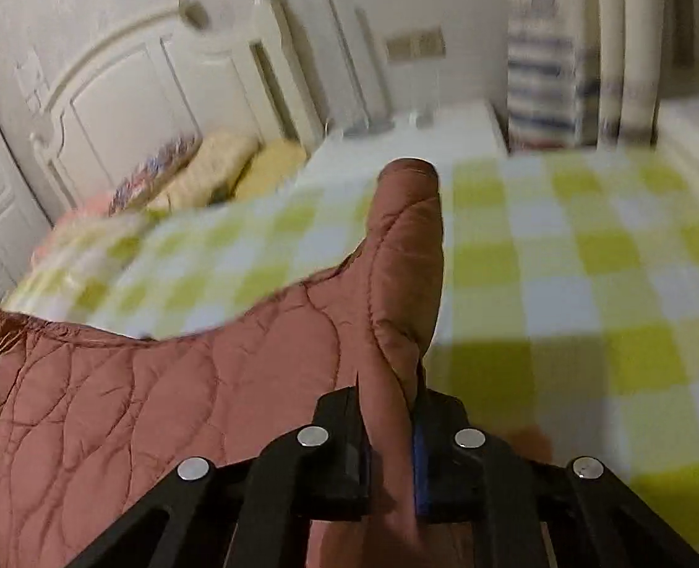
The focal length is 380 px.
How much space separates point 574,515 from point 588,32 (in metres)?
0.67

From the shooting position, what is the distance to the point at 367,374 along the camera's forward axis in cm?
9.7

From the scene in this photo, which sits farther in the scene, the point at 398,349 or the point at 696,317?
the point at 696,317

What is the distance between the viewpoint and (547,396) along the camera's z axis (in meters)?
0.21

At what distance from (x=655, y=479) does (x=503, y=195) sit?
0.31 metres

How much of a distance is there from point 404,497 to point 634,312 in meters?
0.25

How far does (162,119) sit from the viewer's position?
122.5 centimetres

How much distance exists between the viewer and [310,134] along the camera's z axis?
1160mm

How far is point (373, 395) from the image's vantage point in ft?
0.30

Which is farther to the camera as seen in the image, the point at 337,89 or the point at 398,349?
the point at 337,89

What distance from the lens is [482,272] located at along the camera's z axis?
30.6 cm

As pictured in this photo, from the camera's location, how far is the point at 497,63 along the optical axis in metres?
0.91

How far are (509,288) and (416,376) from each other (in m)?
0.21

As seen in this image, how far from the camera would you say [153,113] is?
121.1 cm

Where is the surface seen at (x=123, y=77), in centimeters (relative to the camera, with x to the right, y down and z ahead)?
(-88.4, -76.3, 110.7)

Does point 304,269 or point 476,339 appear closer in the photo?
point 476,339

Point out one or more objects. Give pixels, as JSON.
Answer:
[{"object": "quilted dusty-pink padded garment", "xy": [185, 391]}]

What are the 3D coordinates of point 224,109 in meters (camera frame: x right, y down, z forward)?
(-0.439, -0.590, 1.162)
